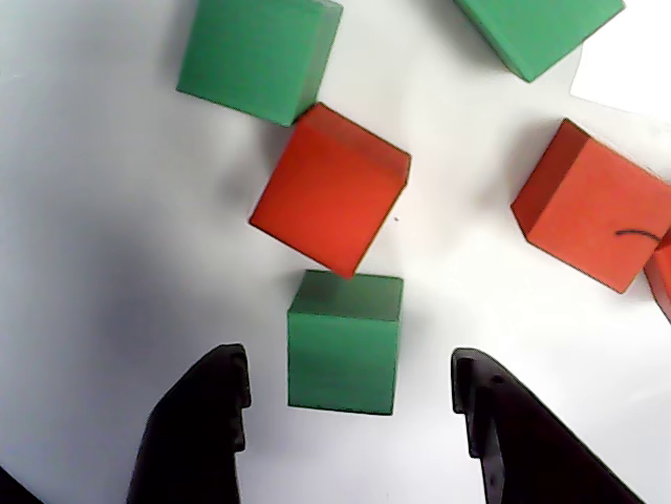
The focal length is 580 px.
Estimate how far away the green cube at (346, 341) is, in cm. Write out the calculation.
Real size ≈ 2.0 cm
Endpoints: (287, 337), (398, 346)
Size in pixels = √((398 − 287)² + (346 − 337)²) = 111 px
Distance from the camera = focal length × real size ÷ size in pixels = 580 × 2.0 ÷ 111 = 10.5 cm
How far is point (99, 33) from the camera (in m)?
0.10
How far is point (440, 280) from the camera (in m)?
0.12
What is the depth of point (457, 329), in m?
0.12
